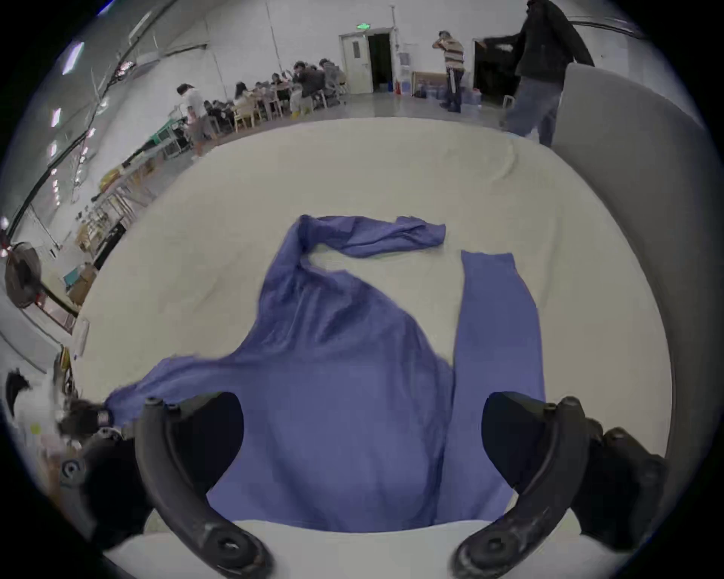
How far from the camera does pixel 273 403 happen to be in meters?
0.200

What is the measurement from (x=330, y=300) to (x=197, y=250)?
34.4cm

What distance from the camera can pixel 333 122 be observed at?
2.657ft

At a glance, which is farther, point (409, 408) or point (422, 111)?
point (422, 111)

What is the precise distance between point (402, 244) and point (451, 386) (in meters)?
0.200

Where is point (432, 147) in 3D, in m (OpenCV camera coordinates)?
(0.208, -0.419, 0.519)

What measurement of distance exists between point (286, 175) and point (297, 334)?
44.9 cm

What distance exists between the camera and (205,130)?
3709 millimetres

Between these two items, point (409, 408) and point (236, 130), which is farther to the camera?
point (236, 130)

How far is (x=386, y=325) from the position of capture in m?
0.239

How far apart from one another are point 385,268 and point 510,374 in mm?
203

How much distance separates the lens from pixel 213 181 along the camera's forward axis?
589 mm

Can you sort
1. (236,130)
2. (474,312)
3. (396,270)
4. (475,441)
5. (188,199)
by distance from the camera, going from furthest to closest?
(236,130) → (188,199) → (396,270) → (474,312) → (475,441)

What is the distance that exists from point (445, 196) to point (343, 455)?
16.99 inches

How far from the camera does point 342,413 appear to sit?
191 millimetres

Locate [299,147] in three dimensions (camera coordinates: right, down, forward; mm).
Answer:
(-216, -492, 621)

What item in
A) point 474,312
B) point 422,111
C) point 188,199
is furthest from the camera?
point 422,111

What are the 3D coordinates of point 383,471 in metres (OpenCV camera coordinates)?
(0.020, 0.171, 0.154)

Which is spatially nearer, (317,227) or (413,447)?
(413,447)

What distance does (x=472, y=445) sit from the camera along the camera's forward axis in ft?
0.509

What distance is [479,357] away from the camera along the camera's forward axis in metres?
0.204

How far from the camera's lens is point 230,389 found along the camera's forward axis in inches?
8.23

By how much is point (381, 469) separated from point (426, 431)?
2.24 inches
